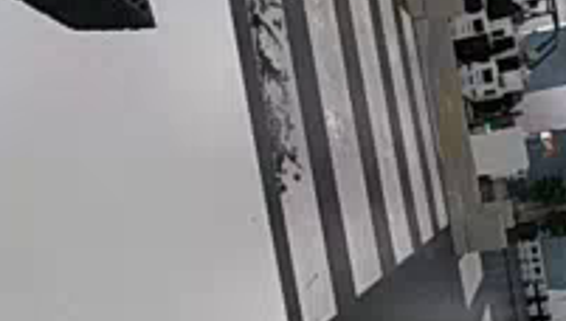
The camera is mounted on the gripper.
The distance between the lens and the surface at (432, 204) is 221.8 in.
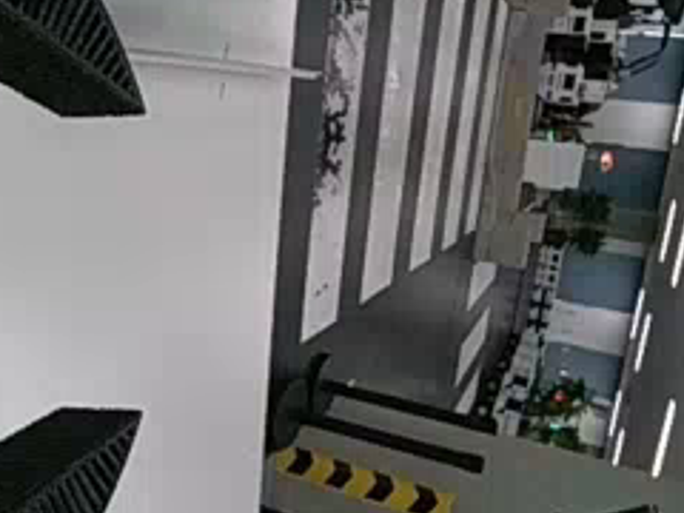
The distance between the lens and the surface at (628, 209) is 450.4 in.
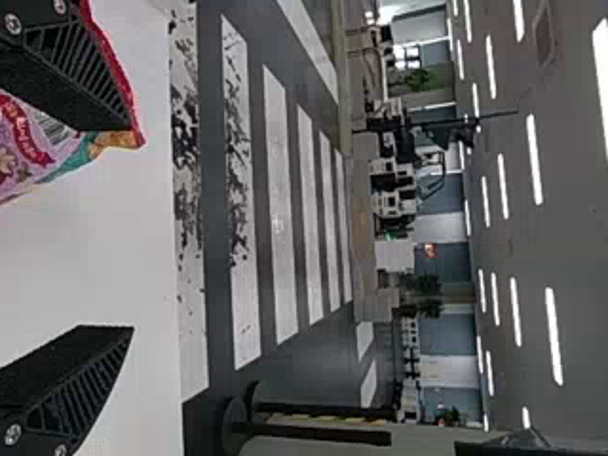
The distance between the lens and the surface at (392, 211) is 363.8 in.
